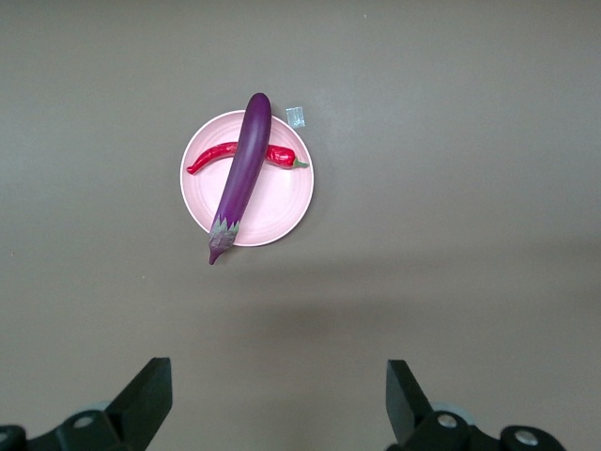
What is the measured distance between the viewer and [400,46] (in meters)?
0.522

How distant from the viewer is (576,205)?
529 mm

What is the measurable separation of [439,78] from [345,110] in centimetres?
14.2

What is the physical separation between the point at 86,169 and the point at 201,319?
0.300m

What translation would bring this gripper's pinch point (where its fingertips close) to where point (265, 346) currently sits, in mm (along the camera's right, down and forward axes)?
(-51, 126, 422)

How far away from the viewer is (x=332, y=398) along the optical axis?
0.589m

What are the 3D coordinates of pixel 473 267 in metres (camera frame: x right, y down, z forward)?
(0.258, 0.057, 0.550)

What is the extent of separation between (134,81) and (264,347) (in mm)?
460

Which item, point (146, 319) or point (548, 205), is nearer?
point (548, 205)

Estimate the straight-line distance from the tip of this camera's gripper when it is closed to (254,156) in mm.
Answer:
373

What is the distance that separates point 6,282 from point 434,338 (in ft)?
2.322

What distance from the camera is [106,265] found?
0.589 meters

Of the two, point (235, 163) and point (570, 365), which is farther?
point (570, 365)

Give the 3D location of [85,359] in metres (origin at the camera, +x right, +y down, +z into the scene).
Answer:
(-0.368, 0.220, 0.611)

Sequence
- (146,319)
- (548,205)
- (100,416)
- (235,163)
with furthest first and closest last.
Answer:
(146,319), (548,205), (235,163), (100,416)

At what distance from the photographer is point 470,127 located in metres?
0.527

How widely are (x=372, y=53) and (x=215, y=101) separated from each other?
0.794 ft

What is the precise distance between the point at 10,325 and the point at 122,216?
280 mm

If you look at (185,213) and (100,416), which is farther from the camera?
(185,213)

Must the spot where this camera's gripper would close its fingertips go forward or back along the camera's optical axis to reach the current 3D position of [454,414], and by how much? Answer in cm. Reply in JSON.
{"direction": "back", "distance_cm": 5.8}

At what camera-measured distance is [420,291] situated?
1.836ft

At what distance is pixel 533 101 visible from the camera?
1.698 feet

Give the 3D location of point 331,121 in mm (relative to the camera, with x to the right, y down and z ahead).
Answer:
(42, -160, 540)

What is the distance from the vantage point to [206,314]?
58.7 centimetres

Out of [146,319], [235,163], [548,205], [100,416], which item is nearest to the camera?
[100,416]

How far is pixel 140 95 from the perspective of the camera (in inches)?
21.79

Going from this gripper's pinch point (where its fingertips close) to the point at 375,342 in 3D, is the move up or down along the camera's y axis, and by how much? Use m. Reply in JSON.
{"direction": "down", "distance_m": 0.116}
